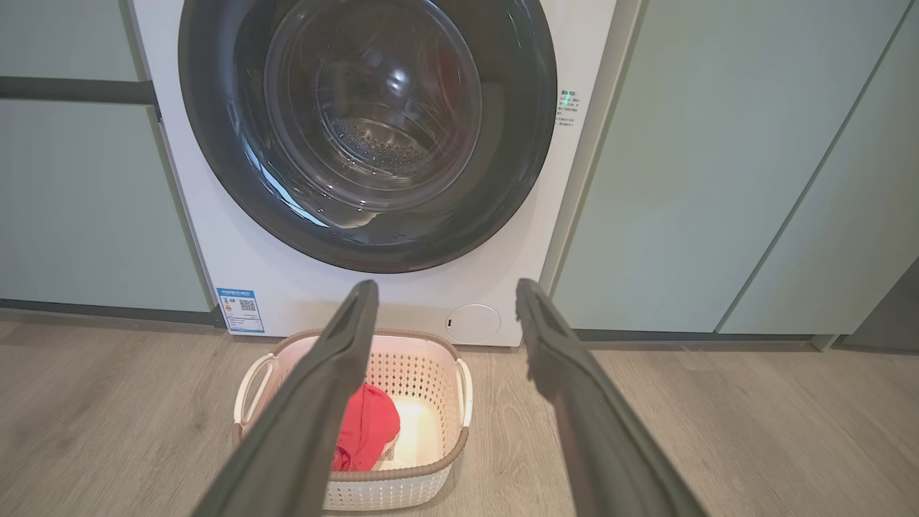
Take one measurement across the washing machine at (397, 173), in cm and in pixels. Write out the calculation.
Actual size ~ 59.0 cm
Edges: (175, 173), (568, 173)
Apparent size = 568 - 175 = 393 px
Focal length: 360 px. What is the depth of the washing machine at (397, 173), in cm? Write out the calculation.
Depth = focal length * actual size / apparent size = 360 * 59.0 / 393 = 54.0 cm
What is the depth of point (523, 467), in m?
0.563
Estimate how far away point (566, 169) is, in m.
0.539
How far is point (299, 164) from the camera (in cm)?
53.1
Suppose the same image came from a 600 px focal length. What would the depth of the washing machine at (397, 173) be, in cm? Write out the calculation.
Depth = focal length * actual size / apparent size = 600 * 59.0 / 393 = 90.1 cm
